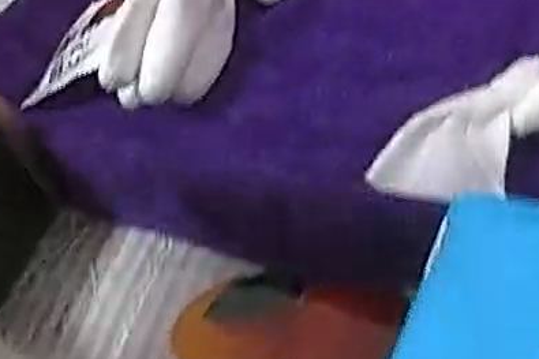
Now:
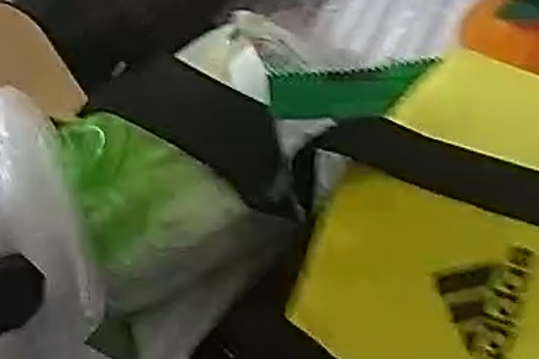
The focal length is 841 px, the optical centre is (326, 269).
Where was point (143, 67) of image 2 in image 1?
out of view
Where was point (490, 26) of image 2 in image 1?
[198, 327]
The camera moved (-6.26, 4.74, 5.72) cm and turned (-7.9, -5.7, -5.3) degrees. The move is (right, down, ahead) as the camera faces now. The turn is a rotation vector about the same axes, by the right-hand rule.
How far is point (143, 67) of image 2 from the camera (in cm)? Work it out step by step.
Same point in image 1: out of view, so can't triangulate
Depth by eye ≈ 21.7 cm
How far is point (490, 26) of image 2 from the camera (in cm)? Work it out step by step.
Same point in image 1: (198, 327)
Lens distortion: too large to triangulate
Depth by eye ≈ 23.2 cm
